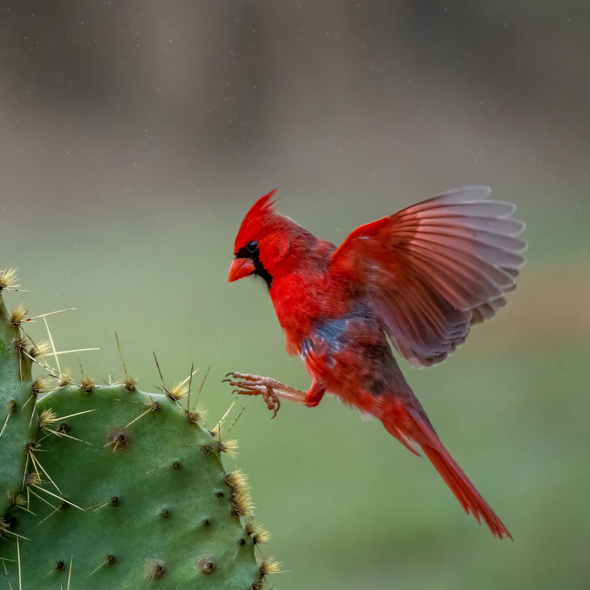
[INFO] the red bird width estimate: 15.3 centimeters
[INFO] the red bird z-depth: 61.7 centimeters
